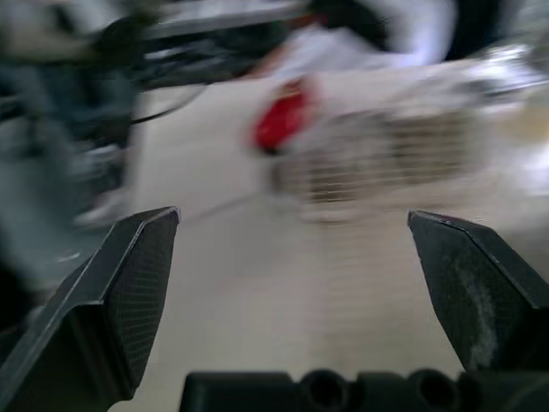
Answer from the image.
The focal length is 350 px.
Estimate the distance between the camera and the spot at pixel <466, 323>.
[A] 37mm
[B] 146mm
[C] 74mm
[C] 74mm
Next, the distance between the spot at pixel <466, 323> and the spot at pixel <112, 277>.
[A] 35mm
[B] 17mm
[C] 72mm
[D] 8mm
[C] 72mm
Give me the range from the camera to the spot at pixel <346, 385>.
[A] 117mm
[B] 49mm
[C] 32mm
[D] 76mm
[B] 49mm
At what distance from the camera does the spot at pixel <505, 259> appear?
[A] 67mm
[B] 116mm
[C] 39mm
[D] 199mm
[A] 67mm
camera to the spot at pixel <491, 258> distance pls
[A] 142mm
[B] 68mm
[B] 68mm
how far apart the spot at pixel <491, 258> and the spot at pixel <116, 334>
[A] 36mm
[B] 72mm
[B] 72mm
